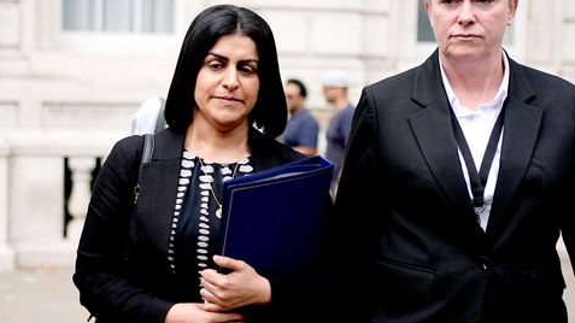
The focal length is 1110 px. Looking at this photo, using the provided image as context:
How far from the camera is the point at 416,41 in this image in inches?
467

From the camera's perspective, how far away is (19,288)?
9154 millimetres

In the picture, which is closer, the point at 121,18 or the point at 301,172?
the point at 301,172

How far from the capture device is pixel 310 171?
9.63ft

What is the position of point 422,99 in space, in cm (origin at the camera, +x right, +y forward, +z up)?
(37, 306, 17)

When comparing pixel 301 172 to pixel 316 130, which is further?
pixel 316 130

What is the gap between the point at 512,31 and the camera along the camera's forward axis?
485 inches

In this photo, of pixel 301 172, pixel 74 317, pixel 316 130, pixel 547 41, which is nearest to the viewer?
pixel 301 172

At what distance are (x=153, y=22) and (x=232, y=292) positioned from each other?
28.6 ft

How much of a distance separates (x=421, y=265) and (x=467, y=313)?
171 millimetres

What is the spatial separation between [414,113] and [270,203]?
1.58ft

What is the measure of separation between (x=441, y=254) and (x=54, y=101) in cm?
792

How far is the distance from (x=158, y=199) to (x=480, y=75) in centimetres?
95

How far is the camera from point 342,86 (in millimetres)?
10046

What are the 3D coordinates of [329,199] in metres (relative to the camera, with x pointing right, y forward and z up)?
(0.12, 3.07, -0.11)

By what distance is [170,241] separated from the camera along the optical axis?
3009 mm

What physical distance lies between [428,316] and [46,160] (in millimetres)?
7639

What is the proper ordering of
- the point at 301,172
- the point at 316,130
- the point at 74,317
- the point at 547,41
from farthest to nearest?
the point at 547,41 > the point at 316,130 > the point at 74,317 > the point at 301,172

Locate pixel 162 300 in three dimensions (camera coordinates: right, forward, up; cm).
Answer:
(-34, 299, -38)

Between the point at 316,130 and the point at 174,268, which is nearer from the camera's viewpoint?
the point at 174,268

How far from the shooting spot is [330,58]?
430 inches

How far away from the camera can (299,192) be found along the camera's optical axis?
295cm

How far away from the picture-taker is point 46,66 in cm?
1050
